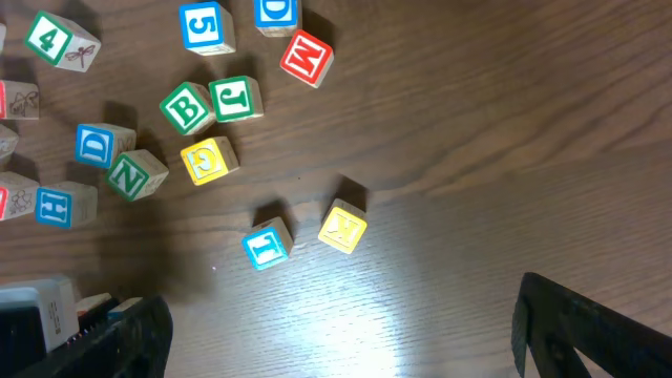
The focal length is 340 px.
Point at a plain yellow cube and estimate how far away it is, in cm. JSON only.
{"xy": [208, 156], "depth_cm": 26.5}
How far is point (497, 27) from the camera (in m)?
0.27
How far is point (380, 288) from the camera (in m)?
0.31
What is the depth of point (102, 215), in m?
0.31
